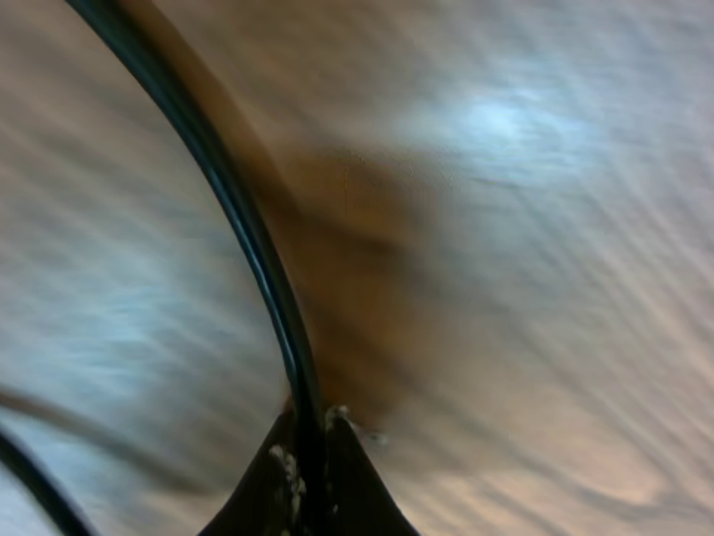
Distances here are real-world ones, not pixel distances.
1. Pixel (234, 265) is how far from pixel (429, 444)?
5.4 centimeters
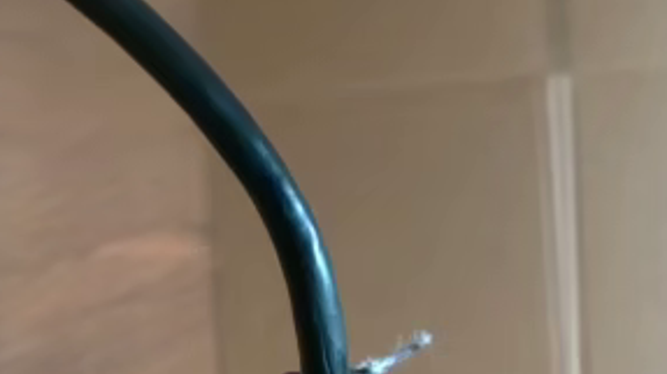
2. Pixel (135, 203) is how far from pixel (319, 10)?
32.2 centimeters
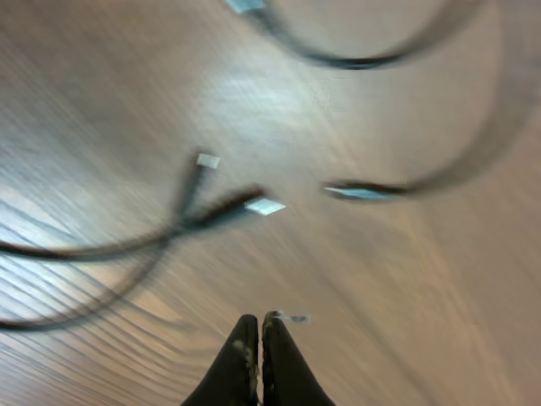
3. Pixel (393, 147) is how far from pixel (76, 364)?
24.3 centimeters
